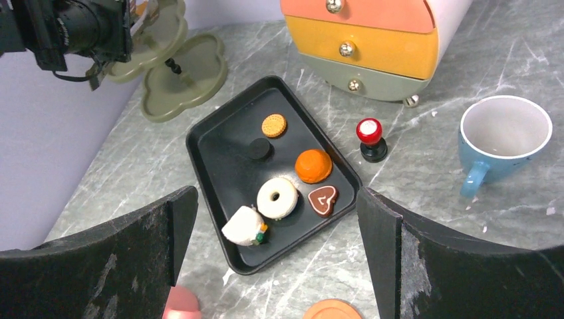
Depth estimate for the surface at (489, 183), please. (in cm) 38.3 cm
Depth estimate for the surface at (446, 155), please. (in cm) 42.2 cm
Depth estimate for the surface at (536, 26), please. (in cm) 46.3 cm
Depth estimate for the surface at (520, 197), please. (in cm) 36.5 cm
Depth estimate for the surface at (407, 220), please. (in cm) 9.5 cm
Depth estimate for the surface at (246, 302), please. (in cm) 43.1 cm
